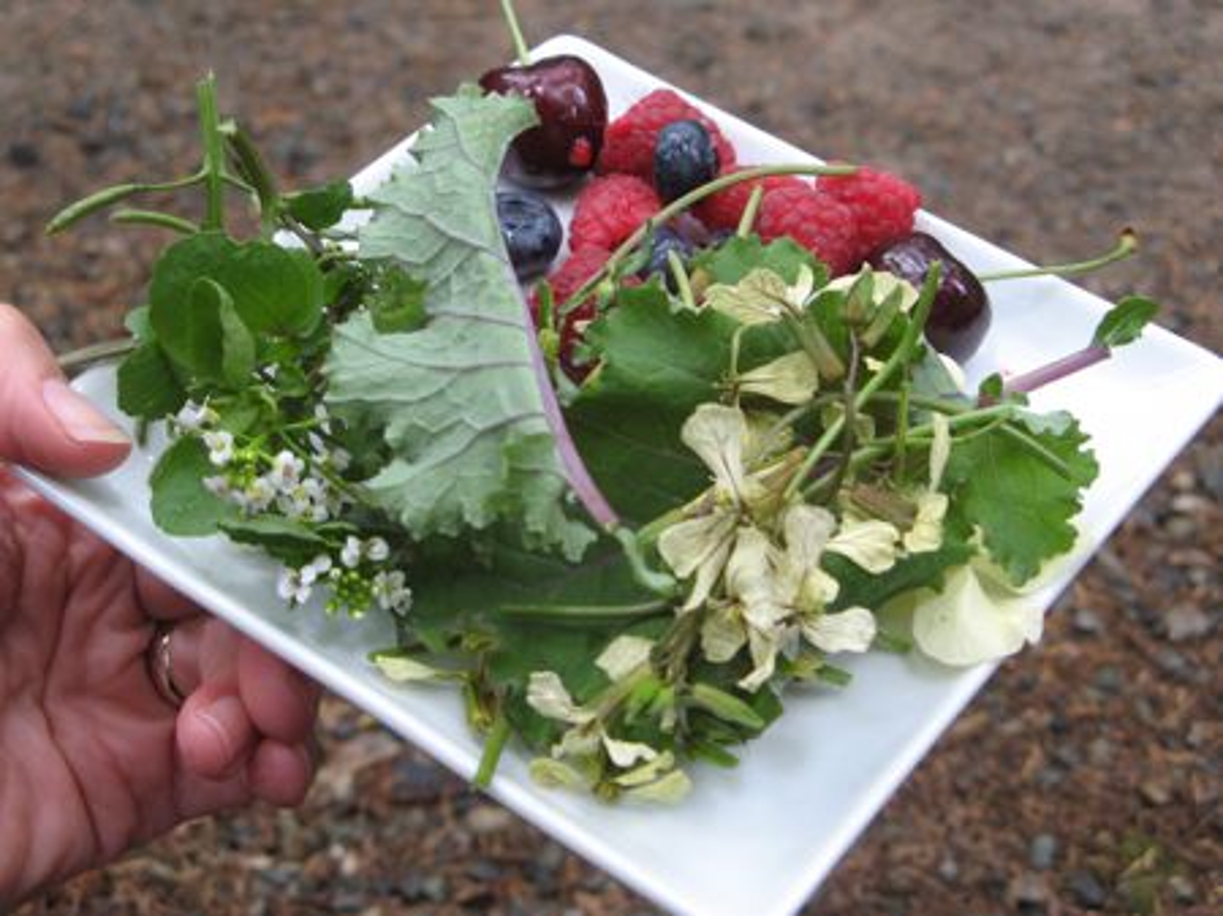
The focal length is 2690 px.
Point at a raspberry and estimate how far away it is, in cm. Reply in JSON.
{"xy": [645, 131], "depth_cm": 50.3}
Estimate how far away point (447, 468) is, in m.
0.415
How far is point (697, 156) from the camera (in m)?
0.489
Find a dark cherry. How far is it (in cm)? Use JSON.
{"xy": [558, 118], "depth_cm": 49.6}
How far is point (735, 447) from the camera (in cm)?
41.4
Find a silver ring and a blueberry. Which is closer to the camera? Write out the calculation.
Silver ring: at (164, 664), depth ≈ 53.5 cm
Blueberry: at (528, 232), depth ≈ 48.2 cm
Compare the depths: 48.2 < 53.5
Answer: blueberry
